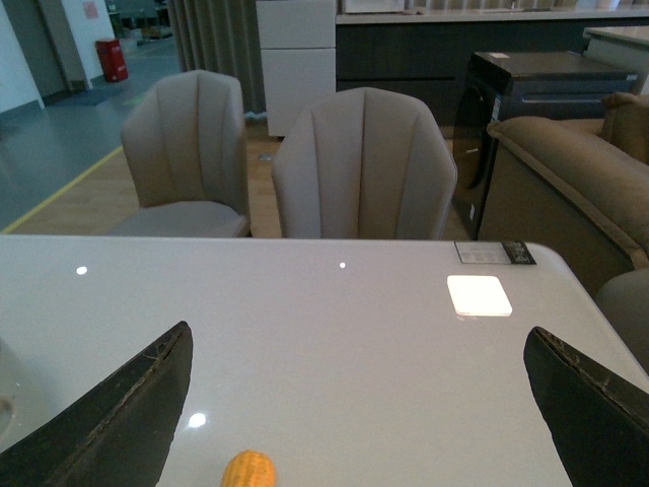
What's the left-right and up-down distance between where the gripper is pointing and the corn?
77 mm left; 296 mm down
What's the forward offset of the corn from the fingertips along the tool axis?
144 mm
